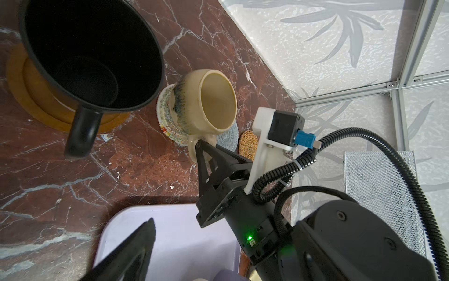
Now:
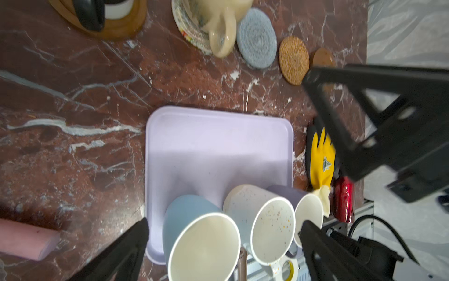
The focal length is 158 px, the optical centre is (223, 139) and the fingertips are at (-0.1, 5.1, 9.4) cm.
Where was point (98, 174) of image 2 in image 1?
out of view
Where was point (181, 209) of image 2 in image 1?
out of view
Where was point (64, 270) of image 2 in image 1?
out of view
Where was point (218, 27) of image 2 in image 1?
[200, 141]
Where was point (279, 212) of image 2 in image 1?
out of view
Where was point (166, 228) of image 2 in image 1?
out of view
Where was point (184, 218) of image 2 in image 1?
out of view
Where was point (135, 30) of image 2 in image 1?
[113, 126]
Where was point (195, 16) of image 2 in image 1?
[181, 127]
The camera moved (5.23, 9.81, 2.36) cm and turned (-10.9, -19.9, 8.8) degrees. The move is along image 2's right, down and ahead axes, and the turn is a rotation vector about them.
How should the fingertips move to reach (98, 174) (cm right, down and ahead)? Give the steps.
Match in image 1: out of view, so can't triangulate
Depth by eye ~ 20.7 cm
Right of the camera ~ -16.5 cm
Down from the camera ~ 4.3 cm
From the fingertips = (right, down, depth) - fingertips = (-16.5, 4.3, 20.7) - (-0.1, 5.1, 9.4) = (-16.4, -0.8, 11.3) cm
Between the fingers? no
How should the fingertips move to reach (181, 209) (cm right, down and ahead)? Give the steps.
Match in image 1: out of view, so can't triangulate
Depth by eye ~ 19.5 cm
Right of the camera ~ -5.2 cm
Down from the camera ~ 8.0 cm
From the fingertips = (right, down, depth) - fingertips = (-5.2, 8.0, 19.5) - (-0.1, 5.1, 9.4) = (-5.1, 2.9, 10.1) cm
Between the fingers? no
